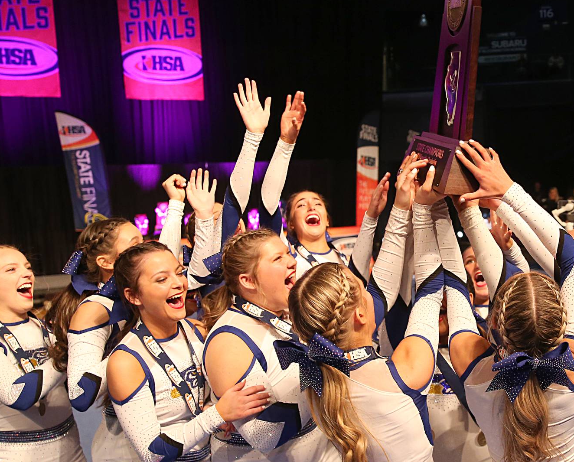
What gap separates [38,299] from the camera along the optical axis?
7.39 metres

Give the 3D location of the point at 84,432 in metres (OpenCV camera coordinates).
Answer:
(-1.29, 1.29, 4.15)

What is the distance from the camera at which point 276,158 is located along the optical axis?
2554 millimetres

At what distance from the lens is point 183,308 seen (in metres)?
2.06

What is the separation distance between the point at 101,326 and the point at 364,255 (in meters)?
0.97

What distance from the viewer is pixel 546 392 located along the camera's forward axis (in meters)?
1.67

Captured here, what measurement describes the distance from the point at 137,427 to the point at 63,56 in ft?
28.2

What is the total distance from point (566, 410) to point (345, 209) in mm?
10242

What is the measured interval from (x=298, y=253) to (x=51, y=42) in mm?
7075

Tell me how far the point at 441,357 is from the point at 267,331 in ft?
2.25

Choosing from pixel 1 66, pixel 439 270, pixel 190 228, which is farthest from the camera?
pixel 1 66

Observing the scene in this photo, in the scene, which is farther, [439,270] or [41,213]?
[41,213]

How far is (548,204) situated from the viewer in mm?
10150

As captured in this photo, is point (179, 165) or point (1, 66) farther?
point (179, 165)

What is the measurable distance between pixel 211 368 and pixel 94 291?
0.79m

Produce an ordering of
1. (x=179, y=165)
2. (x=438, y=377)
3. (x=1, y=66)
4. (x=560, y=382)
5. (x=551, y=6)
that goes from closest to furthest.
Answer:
(x=560, y=382) → (x=438, y=377) → (x=1, y=66) → (x=179, y=165) → (x=551, y=6)

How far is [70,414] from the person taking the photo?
8.32ft

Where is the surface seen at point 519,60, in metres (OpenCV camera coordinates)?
(4.26, -3.13, 11.55)

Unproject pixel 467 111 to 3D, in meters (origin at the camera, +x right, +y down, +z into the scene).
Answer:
(0.54, -0.36, 1.88)

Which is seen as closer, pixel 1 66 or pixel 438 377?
pixel 438 377

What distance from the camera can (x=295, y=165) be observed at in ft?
37.1

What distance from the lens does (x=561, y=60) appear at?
11.5m

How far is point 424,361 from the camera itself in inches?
65.6
